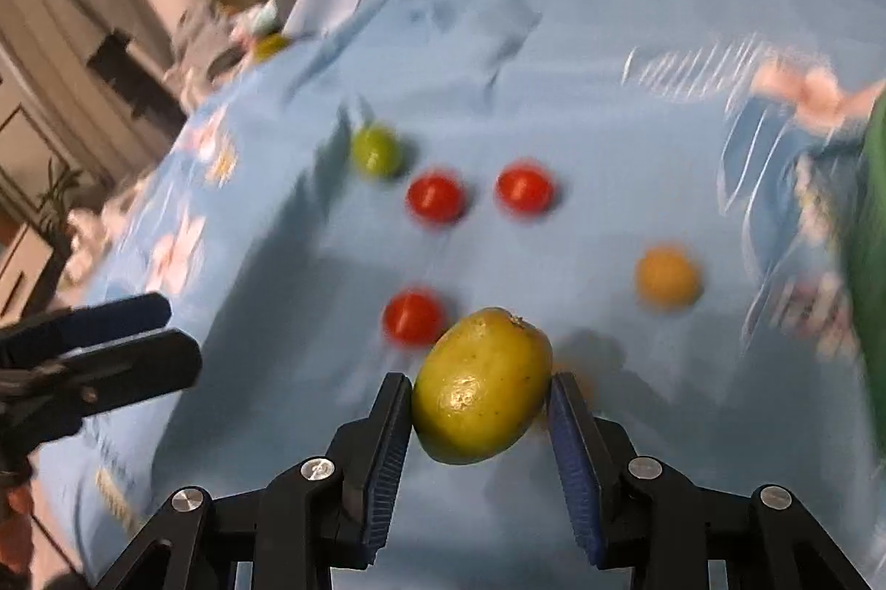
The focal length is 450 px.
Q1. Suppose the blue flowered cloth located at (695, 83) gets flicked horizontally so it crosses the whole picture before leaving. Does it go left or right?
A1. left

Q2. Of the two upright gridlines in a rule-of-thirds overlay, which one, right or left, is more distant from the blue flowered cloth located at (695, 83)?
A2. left

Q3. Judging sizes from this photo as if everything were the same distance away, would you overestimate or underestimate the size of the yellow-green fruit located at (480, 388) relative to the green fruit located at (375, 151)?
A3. overestimate

